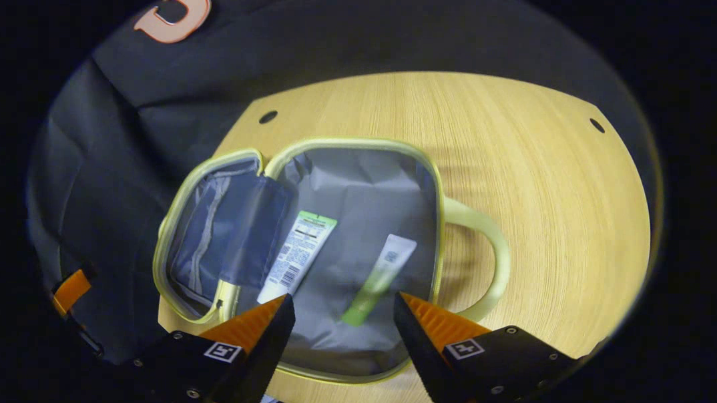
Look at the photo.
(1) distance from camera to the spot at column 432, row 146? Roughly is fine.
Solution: 310 mm, roughly.
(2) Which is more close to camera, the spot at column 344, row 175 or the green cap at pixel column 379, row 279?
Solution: The green cap at pixel column 379, row 279 is closest.
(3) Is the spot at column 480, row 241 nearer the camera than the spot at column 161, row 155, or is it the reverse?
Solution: The spot at column 480, row 241, it seems.
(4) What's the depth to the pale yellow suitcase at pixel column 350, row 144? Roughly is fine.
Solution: The depth is 257 mm.
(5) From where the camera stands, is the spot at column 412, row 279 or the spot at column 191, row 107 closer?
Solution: That would be the spot at column 412, row 279.
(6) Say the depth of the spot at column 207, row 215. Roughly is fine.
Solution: Estimated at 293 mm.
